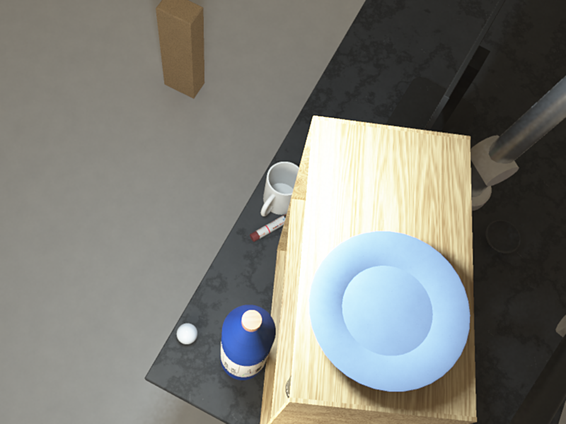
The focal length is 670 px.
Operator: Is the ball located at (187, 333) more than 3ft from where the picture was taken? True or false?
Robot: True.
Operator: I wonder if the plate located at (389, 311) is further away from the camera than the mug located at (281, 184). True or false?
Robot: False.
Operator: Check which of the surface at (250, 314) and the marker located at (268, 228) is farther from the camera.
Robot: marker located at (268, 228)
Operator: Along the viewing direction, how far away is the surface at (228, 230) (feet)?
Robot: 7.5
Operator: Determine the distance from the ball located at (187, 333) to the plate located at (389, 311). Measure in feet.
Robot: 1.9
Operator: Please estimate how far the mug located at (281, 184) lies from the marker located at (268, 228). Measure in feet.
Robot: 0.4
